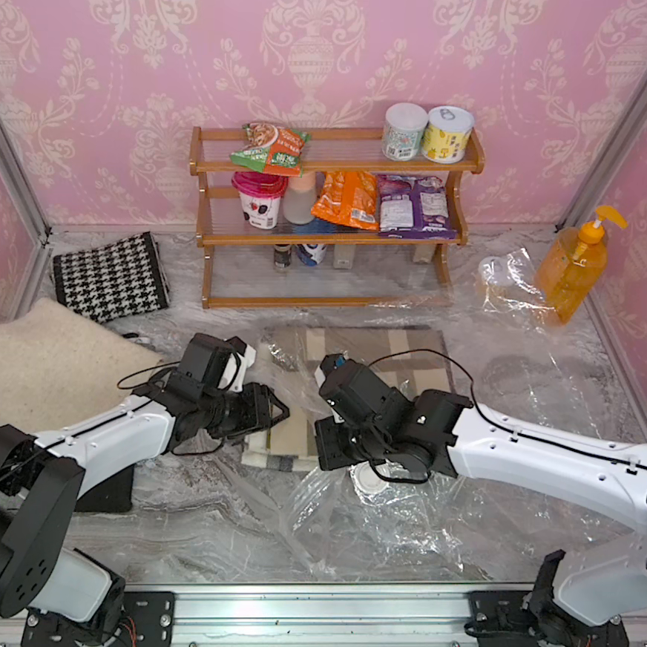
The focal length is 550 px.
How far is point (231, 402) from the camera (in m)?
0.781
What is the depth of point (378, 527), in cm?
82.9
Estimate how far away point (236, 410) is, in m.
0.784
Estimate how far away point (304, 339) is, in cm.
96.8
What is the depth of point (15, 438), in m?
0.483
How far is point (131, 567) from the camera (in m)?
0.802
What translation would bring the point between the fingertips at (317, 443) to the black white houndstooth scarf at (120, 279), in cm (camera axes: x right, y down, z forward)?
-36.8, -24.5, 26.4
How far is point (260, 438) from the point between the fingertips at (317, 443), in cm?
10.8
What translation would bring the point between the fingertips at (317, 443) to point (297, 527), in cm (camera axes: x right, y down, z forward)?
-3.4, 7.9, -10.2
